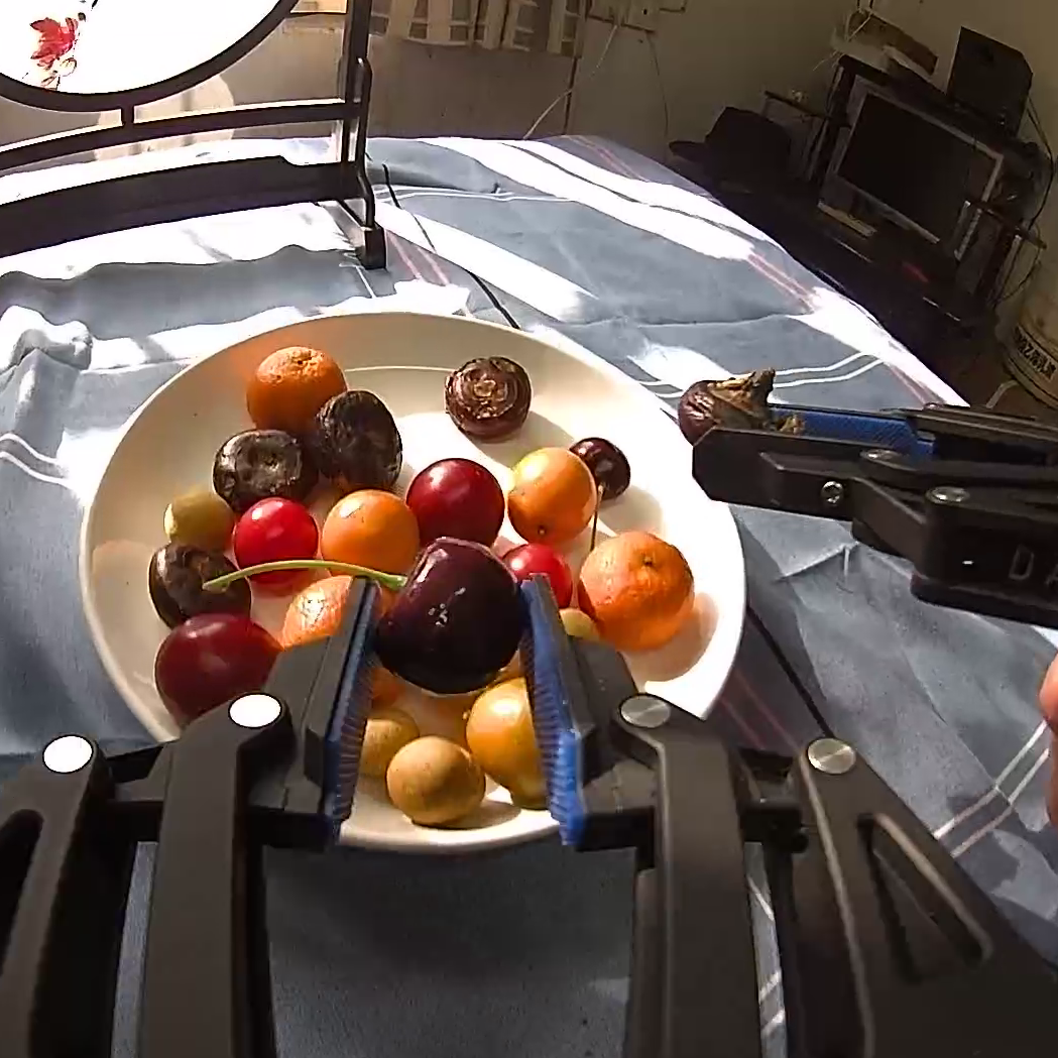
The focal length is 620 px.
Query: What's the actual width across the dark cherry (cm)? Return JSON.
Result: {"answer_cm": 2.4}
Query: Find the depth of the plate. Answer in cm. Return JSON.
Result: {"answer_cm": 23.3}
